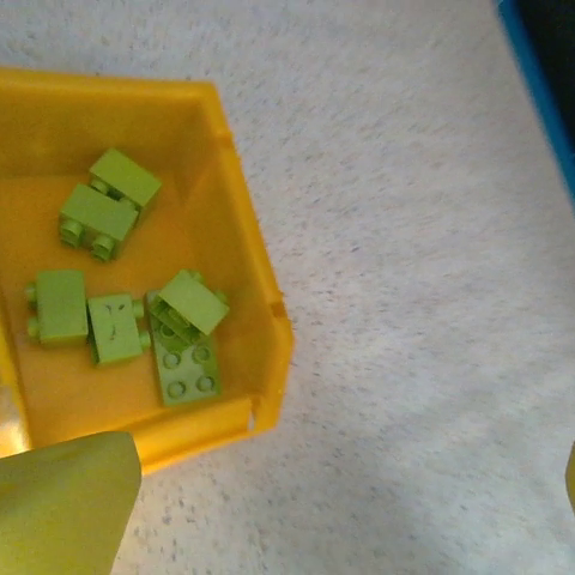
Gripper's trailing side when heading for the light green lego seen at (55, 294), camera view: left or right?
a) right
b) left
a
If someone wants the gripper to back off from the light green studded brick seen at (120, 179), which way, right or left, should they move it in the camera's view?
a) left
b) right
b
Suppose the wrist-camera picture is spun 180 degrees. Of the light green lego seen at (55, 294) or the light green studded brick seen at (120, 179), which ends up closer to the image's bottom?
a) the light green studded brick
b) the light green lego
a
